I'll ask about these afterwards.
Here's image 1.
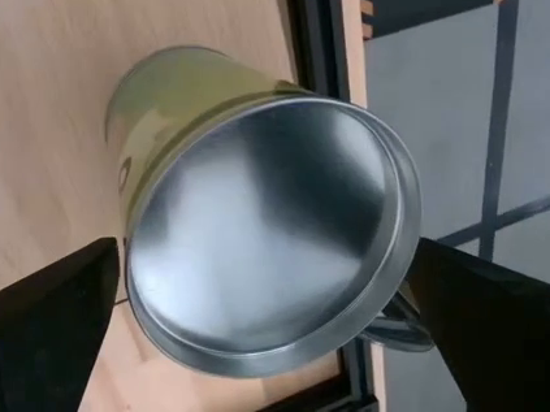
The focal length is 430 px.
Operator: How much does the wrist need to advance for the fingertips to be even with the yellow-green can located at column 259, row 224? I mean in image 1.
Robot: 0.8 in
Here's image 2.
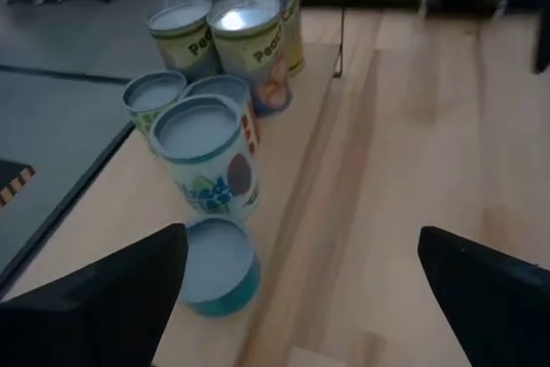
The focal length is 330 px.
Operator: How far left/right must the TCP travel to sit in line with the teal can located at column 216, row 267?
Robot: 2.1 in left
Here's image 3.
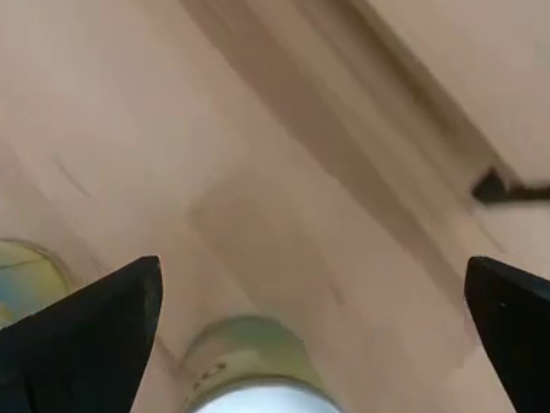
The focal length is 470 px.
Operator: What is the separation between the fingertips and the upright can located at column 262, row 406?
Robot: 1.6 in
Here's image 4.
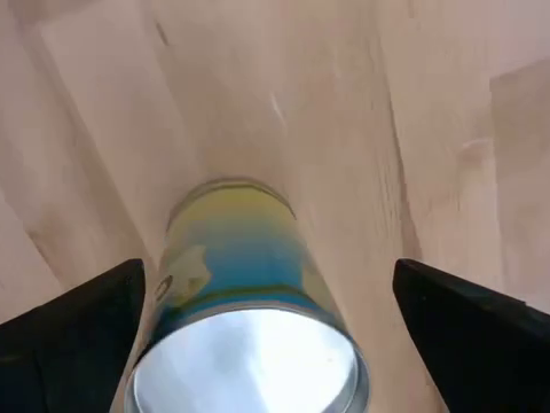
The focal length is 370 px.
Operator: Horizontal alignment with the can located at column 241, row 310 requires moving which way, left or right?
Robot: left
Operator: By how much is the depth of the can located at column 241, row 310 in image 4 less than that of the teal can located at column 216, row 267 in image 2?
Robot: 4.9 in
